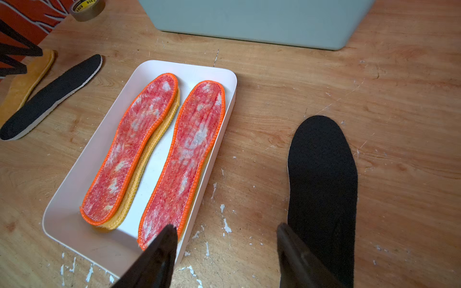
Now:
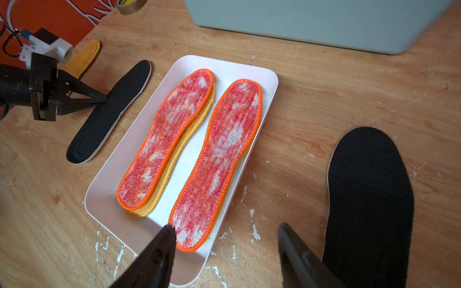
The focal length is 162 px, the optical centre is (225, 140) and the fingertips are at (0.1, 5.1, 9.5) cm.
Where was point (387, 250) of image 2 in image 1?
[339, 221]
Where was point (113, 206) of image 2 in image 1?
[77, 223]
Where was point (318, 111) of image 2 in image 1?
[277, 105]
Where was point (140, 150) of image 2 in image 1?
[105, 161]
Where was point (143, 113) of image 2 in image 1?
[104, 123]
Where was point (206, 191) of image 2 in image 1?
[175, 194]
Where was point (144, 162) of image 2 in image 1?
[110, 173]
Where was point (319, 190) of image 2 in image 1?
[281, 178]
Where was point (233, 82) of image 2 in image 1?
[196, 84]
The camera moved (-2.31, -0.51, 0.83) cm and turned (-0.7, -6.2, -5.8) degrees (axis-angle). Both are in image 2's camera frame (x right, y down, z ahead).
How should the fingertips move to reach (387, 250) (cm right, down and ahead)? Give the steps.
In image 1: (339, 221)
Lens distortion: small
With the camera's turn undone = (339, 221) rotated by (0.7, 6.2, 5.8) degrees = (357, 238)
Disparity in x = 357 − 387 = -30 px
Pixels from centre = 357 − 225 = 132 px
Depth = (focal length × move right − pixels from centre × move ahead) / disparity = (162 × (-2.31) − 132 × 0.83) / (-30) = (-374.22 − 109.56) / (-30) = -483.78 / (-30) = 16.1 cm
Right of the camera ≈ 16.2 cm
Down from the camera ≈ 10.3 cm
From the fingertips = (right, down, depth) − fingertips = (16.2, 10.3, 16.1) − (0.1, 5.1, 9.5) = (16.1, 5.2, 6.6) cm
Is that point where the fingertips would close? no
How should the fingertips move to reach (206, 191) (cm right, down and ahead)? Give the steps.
In image 1: (175, 194)
Lens distortion: small
With the camera's turn undone = (175, 194) rotated by (0.7, 6.2, 5.8) degrees = (189, 186)
Disparity in x = 189 − 206 = -17 px
Pixels from centre = 189 − 225 = -36 px
Depth = (focal length × move right − pixels from centre × move ahead) / disparity = (162 × (-2.31) − (-36) × 0.83) / (-17) = (-374.22 − (-29.88)) / (-17) = -344.34 / (-17) = 20.3 cm
Right of the camera ≈ -2.3 cm
Down from the camera ≈ 6.0 cm
From the fingertips = (right, down, depth) − fingertips = (-2.3, 6.0, 20.3) − (0.1, 5.1, 9.5) = (-2.4, 0.9, 10.8) cm
Is that point where the fingertips would close? no
